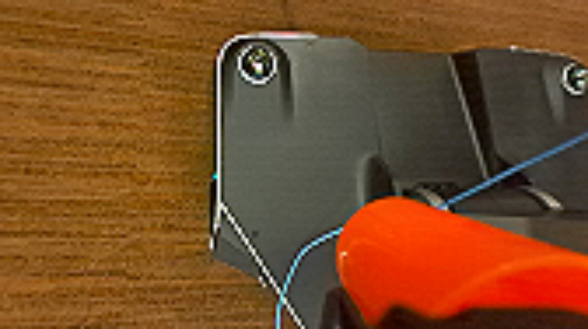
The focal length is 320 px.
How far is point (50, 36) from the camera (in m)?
0.640
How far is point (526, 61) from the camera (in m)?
0.539
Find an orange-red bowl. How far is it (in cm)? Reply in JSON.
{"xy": [456, 257], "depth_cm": 10.7}
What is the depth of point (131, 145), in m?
0.613
